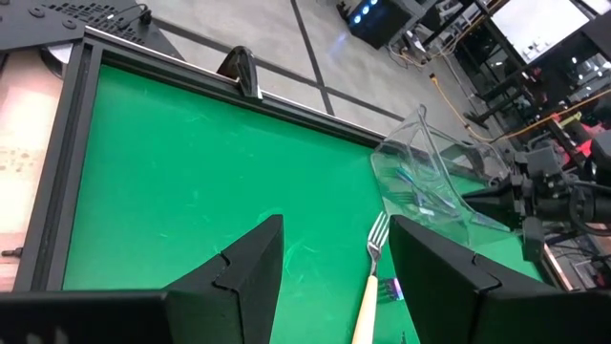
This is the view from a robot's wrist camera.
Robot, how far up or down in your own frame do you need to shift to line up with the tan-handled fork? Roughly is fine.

Down by 15 cm.

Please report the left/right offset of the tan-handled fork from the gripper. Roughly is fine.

Right by 8 cm.

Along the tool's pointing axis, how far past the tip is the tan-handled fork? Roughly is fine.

24 cm.

